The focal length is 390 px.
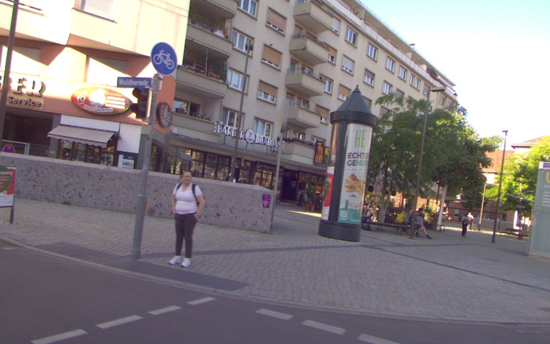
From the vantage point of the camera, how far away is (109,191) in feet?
42.0

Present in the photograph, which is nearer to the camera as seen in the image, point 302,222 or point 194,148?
point 302,222

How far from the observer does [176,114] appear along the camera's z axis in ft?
83.2

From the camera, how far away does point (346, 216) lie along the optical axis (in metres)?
13.9

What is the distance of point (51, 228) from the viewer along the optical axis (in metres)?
9.58

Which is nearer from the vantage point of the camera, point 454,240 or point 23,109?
point 23,109

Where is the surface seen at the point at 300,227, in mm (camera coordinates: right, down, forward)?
(1149, 2487, 18333)

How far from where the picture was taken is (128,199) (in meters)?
12.8

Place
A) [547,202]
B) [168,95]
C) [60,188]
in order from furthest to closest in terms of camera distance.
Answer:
[168,95], [547,202], [60,188]

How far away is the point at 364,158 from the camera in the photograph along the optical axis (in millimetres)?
14220

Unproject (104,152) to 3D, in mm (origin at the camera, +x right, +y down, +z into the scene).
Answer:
(-8753, -947, 19881)

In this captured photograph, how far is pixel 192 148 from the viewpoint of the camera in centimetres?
2655

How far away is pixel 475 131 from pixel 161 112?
22.6m

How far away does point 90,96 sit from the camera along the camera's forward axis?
19648mm

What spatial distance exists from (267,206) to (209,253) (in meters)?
4.05

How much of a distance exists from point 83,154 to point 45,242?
12996 millimetres

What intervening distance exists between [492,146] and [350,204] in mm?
19884

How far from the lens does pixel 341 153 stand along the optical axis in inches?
554

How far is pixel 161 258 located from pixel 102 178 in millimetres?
5898

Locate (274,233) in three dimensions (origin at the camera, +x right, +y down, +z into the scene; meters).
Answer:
(-0.03, 2.20, 14.55)

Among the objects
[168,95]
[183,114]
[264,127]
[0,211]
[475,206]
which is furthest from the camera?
[475,206]

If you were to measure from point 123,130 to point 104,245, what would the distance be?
1247 cm

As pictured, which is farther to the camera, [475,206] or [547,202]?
[475,206]
